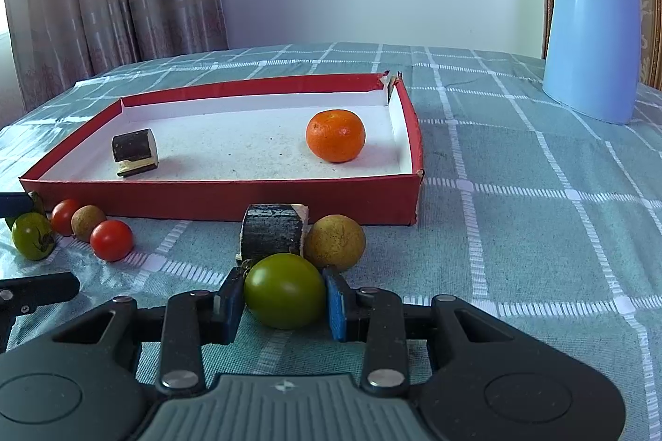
1. In a list sorted by increasing x-coordinate, would an object exactly at the image centre come before or after the dark-skinned cut chunk?
after
2. If someone named the wrong side of the dark-skinned cut chunk for the orange at <335, 136> from the camera's view, which side would the error say: left or right?
left
3. Sorting by position in the frame with the highest in the image listed first, which of the dark-skinned cut chunk or the green tomato at <285, 290> comes first?
the dark-skinned cut chunk
4. Suppose the orange at <335, 136> and the green tomato at <285, 290> traded spots. Would the orange at <335, 136> then be farther from the camera than the green tomato at <285, 290>?
no
5. If detections are sorted by top-left-origin y in ascending order, which comes first, the tan round fruit at <335, 241> or the orange at <335, 136>?
the orange
6. If the photo were flipped upside down, which of the green tomato at <285, 290> or the dark-skinned cut chunk would end up nearer the bottom edge?
the dark-skinned cut chunk
